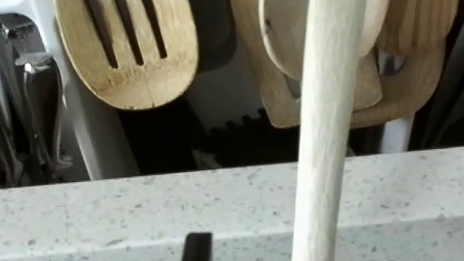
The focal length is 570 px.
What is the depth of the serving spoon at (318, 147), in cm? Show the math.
True size: about 1.6 cm
Opposite edges: (299, 145), (346, 150)
Size in pixels = sqrt((346 - 299)^2 + (150 - 145)^2) = 47 px
Depth = focal length * true size / size in pixels = 570 * 1.6 / 47 = 19.4 cm
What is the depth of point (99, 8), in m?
0.246
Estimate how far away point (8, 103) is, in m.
0.310
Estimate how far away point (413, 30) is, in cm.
26.4
